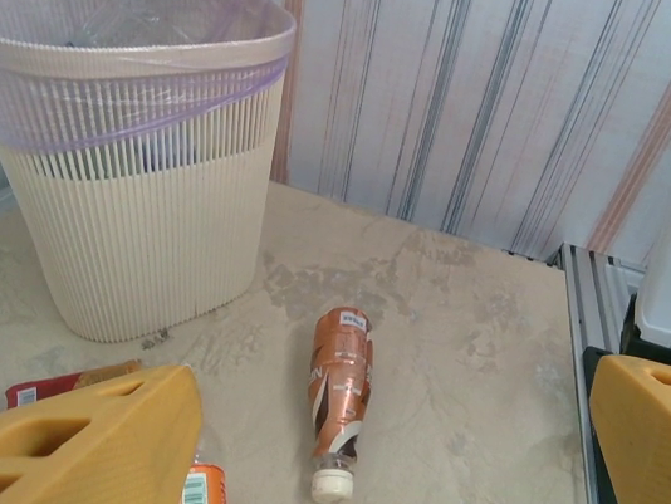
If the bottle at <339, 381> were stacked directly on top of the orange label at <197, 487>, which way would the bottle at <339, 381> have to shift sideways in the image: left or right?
Left.
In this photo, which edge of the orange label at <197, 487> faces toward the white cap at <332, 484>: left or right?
Right.
